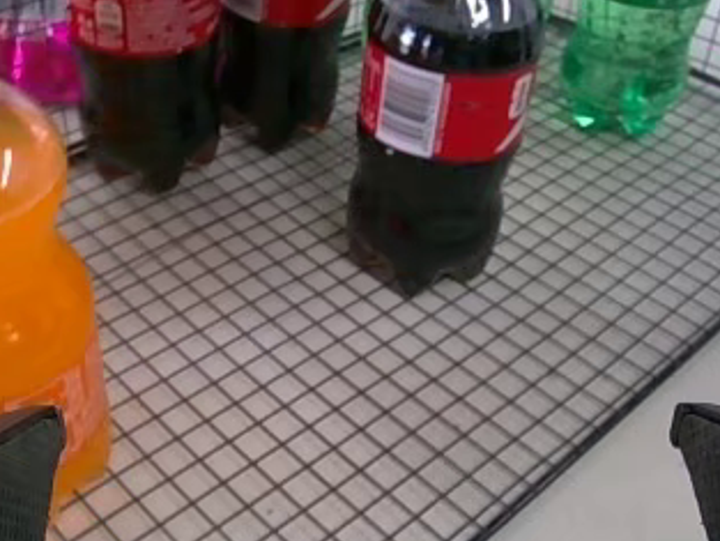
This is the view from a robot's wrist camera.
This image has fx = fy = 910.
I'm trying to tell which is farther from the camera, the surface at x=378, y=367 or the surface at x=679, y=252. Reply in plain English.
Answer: That would be the surface at x=679, y=252.
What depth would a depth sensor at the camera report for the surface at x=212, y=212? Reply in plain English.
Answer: I'd say 0.395 m.
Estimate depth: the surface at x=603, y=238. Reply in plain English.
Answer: Estimated at 0.404 m.
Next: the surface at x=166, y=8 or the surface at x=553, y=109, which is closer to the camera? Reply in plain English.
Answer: Looks like the surface at x=166, y=8.
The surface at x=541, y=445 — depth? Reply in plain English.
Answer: The camera is 0.307 m from the surface at x=541, y=445.
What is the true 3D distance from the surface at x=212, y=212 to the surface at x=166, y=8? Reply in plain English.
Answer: My estimate is 0.091 m.
